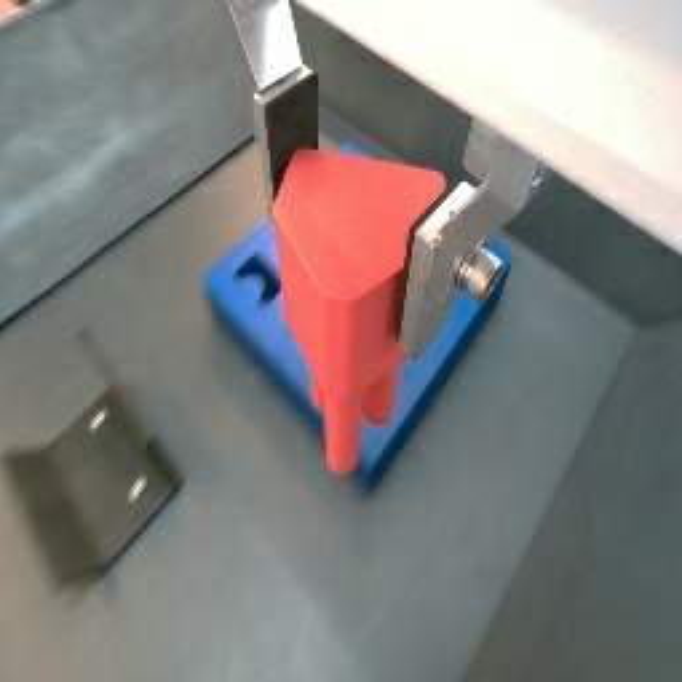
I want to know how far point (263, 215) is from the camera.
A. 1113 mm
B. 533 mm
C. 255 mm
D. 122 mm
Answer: B.
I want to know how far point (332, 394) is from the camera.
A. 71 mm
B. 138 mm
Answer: B.
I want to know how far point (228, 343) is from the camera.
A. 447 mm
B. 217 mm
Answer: A.
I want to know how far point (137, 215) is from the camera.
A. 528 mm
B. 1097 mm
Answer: A.
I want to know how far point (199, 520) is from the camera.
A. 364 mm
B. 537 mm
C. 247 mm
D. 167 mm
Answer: A.
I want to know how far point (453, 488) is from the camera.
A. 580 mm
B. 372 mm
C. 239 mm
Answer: B.
